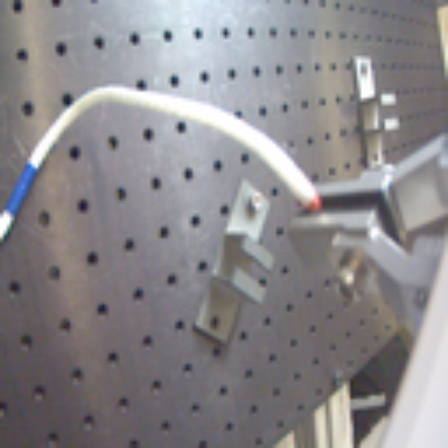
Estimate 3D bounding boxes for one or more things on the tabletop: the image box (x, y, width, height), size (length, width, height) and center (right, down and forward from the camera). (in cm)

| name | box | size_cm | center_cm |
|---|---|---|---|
| metal bracket | [196, 182, 77, 161] | [8.8, 3.2, 2.9] | [1.3, 2.2, 26.1] |

